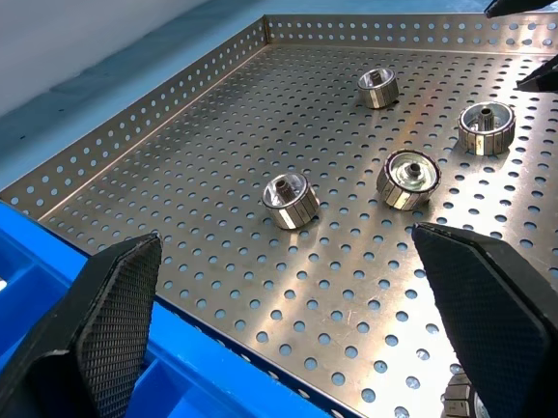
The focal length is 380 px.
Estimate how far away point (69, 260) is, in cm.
21.4
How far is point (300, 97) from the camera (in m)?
0.43
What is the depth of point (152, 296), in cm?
9.6
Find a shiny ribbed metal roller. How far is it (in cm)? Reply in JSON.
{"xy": [290, 196], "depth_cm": 28.6}
